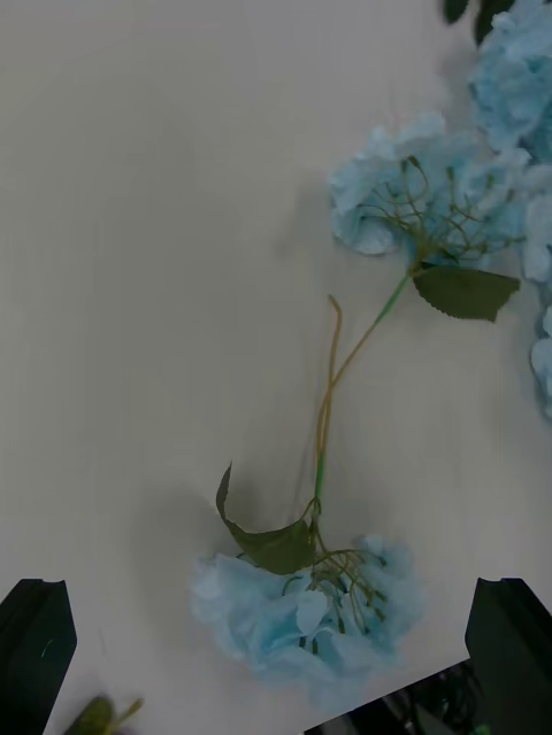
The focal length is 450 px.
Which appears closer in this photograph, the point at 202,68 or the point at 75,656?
the point at 75,656

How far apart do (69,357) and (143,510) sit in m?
0.118

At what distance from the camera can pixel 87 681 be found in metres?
0.295

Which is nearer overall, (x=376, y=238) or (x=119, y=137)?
(x=119, y=137)

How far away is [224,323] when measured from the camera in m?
0.345

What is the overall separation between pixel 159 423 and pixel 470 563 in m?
0.301

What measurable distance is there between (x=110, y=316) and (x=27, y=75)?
180 mm

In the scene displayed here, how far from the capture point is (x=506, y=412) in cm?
42.6

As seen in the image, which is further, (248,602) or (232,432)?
(232,432)

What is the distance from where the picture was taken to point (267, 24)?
1.240 ft

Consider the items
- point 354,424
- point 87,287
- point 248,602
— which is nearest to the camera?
point 248,602

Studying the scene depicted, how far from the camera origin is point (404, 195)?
338mm

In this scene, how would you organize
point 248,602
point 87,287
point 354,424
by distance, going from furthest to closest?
point 354,424
point 87,287
point 248,602

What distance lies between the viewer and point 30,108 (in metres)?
0.313

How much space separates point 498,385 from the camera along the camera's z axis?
0.425m

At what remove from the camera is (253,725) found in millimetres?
327

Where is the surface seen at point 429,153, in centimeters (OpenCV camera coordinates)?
(10.5, -14.6, 30.3)

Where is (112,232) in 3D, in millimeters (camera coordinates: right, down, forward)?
(-116, -98, 324)

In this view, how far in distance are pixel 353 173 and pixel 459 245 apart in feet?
0.333

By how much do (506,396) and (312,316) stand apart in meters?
0.211

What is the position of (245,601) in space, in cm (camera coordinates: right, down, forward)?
(-1.7, 14.3, 27.4)

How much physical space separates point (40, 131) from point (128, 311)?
140 mm

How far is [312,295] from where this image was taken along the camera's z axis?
370 mm
